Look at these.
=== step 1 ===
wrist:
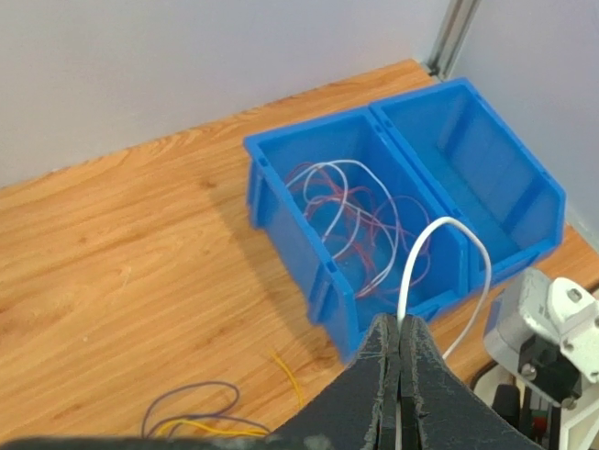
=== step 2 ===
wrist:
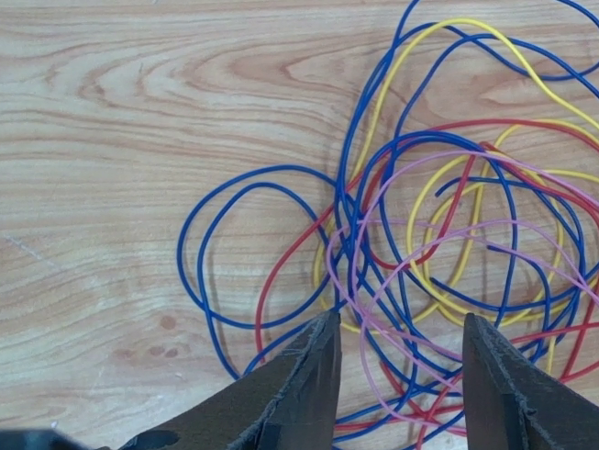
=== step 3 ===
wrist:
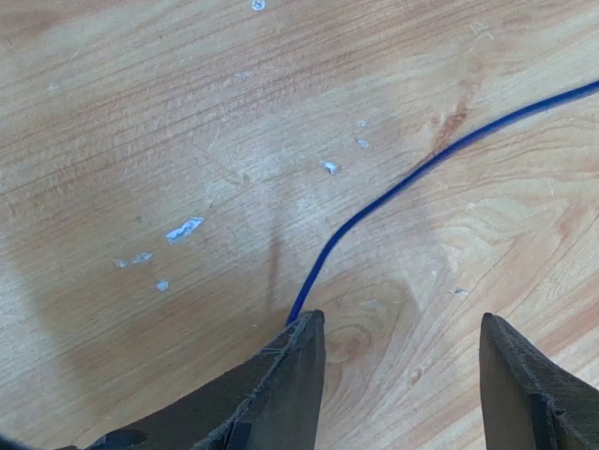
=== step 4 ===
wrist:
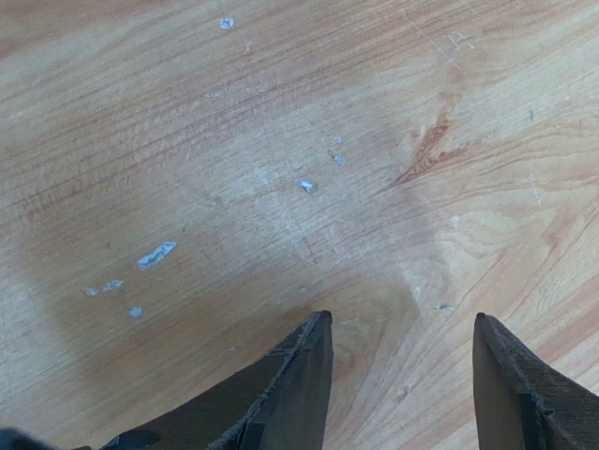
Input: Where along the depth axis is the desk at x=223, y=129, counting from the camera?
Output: approx. 0.142 m
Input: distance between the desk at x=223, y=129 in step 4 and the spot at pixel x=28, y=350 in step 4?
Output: approx. 0.062 m
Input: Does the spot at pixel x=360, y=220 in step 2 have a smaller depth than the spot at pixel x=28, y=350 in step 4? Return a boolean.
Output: false
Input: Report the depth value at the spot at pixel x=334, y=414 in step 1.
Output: approx. 0.083 m
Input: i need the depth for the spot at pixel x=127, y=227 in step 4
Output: approx. 0.138 m
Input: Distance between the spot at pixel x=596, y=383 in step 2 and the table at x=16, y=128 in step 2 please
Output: approx. 0.249 m
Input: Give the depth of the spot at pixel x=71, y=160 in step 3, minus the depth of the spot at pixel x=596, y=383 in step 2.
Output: -0.096 m
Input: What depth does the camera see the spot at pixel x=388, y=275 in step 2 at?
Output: approx. 0.234 m
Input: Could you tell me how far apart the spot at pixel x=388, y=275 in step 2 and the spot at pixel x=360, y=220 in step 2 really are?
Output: approx. 0.025 m
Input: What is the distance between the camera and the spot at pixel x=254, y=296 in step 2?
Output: approx. 0.232 m
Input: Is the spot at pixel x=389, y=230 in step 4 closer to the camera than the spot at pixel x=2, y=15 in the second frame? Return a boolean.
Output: true
